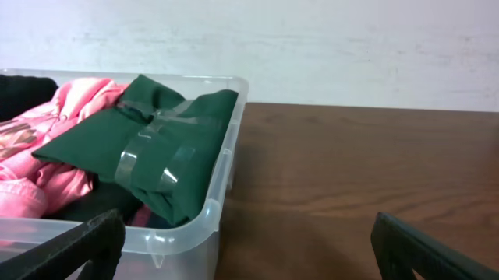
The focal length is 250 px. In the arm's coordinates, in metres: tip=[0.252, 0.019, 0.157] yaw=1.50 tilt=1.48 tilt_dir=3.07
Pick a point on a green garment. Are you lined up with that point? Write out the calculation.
Green garment: pixel (149, 152)
Going straight down, the gripper lands: below the image
Offset right in the image ~ -0.081 m
Offset up in the image ~ 0.106 m
Image right, in the arm's axes = (cos(yaw), sin(yaw)) = (cos(1.50), sin(1.50)) = (0.071, 0.997)
Image up, in the arm's axes = (-sin(yaw), cos(yaw)) = (-0.997, 0.071)
Move = offset right * image right + offset up * image up = -0.081 * (0.071, 0.997) + 0.106 * (-0.997, 0.071) = (-0.111, -0.073) m
Goal = tip + move = (0.252, 0.019) + (-0.111, -0.073) = (0.141, -0.054) m
Length of the move = sqrt((-0.111)**2 + (-0.073)**2) = 0.133 m
Lined up (within 0.02 m)? 0.133 >= 0.02, so no
